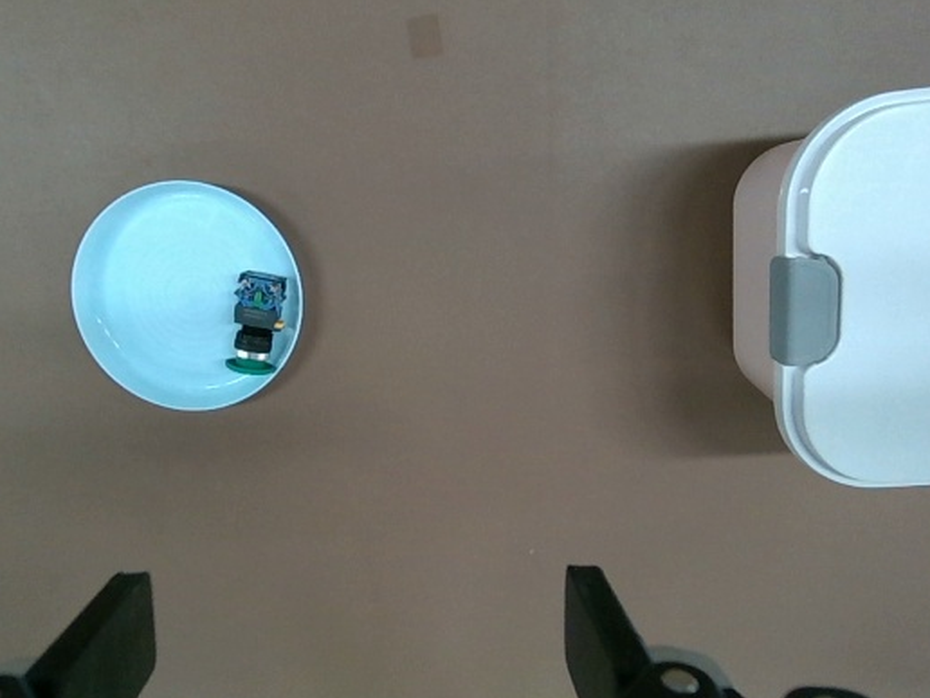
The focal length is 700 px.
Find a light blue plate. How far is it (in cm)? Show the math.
Location: (159, 264)
Opposite edges: (187, 181), (187, 408)
Size in pixels = 408 - 181 = 227 px
Actual size ≈ 18.4 cm
Depth = focal length × actual size / size in pixels = 700 × 18.4 / 227 = 56.7 cm
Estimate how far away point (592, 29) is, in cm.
52.2
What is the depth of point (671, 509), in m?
0.596
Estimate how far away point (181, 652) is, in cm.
63.9
